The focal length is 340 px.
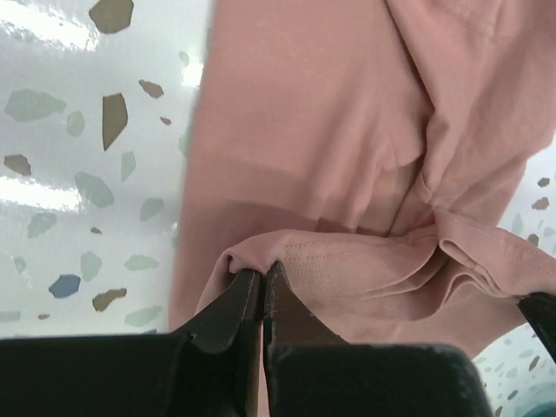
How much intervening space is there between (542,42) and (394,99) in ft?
0.29

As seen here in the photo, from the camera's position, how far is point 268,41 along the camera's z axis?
0.546 feet

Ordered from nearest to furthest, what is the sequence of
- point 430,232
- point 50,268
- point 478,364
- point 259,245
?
point 259,245 < point 50,268 < point 430,232 < point 478,364

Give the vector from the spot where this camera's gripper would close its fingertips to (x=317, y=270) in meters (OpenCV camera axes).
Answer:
(0.024, 0.002, 0.006)

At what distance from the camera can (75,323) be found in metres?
0.18

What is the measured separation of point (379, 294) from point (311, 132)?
93 millimetres

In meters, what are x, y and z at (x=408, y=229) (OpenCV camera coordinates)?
(0.081, 0.012, 0.218)

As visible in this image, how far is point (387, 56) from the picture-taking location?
0.606ft

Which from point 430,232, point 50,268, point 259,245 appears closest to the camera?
point 259,245

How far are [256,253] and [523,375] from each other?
16.10 inches

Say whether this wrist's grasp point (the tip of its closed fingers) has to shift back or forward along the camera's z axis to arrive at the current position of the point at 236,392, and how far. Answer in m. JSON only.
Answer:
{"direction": "back", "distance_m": 0.091}

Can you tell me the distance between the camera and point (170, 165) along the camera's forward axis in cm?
17.4

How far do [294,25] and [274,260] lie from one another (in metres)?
0.12

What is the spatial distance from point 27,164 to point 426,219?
21.8 centimetres

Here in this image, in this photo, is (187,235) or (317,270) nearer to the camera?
(317,270)

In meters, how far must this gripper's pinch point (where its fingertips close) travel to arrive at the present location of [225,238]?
0.05

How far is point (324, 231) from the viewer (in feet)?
0.66

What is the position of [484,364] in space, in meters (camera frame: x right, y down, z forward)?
(0.207, 0.158, 0.346)

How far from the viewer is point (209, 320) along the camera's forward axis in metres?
0.08

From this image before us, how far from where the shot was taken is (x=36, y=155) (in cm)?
15.2

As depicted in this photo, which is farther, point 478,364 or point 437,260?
point 478,364

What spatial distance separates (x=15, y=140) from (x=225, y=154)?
9.3 centimetres

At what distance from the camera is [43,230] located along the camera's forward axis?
16.4cm

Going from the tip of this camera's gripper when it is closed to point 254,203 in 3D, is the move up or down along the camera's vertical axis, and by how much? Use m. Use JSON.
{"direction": "up", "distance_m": 0.029}

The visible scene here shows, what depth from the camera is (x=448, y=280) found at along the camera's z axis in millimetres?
176

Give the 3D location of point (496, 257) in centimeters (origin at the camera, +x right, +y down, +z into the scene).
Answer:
(11.1, 2.4, 17.5)
